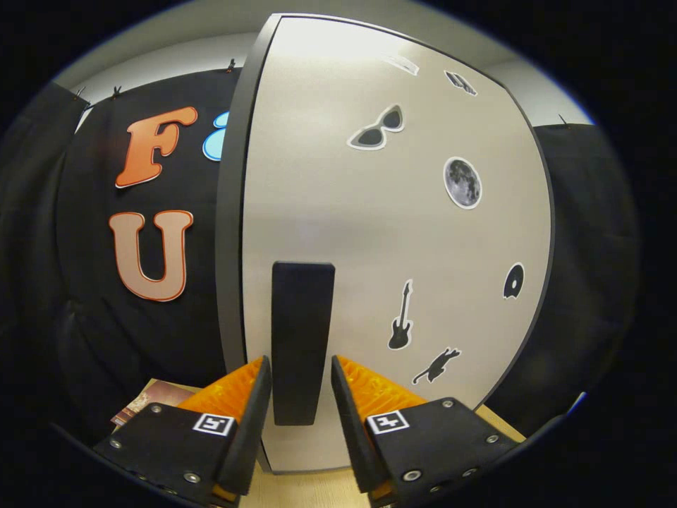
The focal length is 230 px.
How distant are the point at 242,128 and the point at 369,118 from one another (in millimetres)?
79

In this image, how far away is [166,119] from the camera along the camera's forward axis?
43.7 cm

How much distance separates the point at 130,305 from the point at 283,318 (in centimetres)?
64.4

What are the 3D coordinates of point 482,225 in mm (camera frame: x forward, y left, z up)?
(157, -115, 27)

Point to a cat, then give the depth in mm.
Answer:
(437,366), 172 mm

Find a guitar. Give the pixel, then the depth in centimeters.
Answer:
(400,324), 15.2 centimeters

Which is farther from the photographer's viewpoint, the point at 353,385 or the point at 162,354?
the point at 162,354

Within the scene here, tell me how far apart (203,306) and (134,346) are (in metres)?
0.314

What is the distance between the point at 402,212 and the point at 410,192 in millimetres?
16

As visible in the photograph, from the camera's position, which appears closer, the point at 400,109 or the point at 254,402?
the point at 254,402

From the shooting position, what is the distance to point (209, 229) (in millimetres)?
487

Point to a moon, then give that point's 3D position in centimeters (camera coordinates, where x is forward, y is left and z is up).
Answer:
[462, 183], at (14.7, -9.4, 6.0)

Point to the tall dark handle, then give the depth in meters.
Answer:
(302, 338), 0.112 meters

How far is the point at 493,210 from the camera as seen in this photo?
15.9 cm

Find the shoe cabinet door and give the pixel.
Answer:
(409, 240)

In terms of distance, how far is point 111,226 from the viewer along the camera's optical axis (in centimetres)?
40.2

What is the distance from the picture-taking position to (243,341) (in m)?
0.126

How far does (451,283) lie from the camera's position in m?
0.157

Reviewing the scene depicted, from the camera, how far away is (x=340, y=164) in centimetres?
12.5

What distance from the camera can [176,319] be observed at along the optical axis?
0.468 m

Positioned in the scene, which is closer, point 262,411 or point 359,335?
point 262,411

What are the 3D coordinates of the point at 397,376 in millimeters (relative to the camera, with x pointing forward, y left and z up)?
(163, -53, -114)
